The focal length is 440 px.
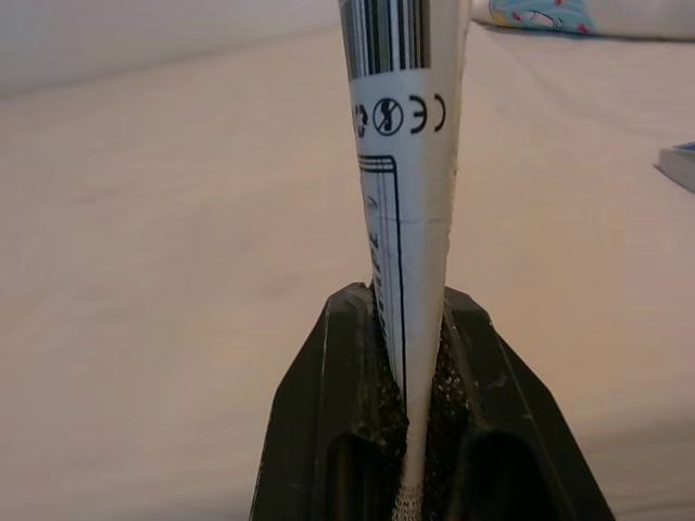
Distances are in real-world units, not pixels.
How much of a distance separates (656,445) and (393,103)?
0.624 ft

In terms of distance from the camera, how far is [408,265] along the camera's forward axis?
0.063m

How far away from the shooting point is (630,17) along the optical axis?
46.1 centimetres

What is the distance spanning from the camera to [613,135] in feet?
1.062

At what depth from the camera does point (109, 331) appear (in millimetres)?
252

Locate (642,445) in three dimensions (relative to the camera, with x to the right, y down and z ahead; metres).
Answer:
(0.118, 0.076, 0.175)

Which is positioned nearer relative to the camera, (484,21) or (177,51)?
(484,21)

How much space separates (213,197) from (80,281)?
4.58 inches

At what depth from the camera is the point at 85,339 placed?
0.249 m

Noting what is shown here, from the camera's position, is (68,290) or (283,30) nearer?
(68,290)

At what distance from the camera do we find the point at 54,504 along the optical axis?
0.595 feet

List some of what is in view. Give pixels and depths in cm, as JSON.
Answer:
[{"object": "white tube", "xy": [399, 164], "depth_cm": 6.2}]

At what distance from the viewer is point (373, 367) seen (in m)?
0.065

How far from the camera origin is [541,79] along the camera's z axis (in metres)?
0.435

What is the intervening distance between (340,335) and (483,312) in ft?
0.082

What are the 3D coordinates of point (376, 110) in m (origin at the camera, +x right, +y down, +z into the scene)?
(0.004, -0.020, 0.061)

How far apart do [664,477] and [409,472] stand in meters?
0.171

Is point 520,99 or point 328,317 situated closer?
point 328,317
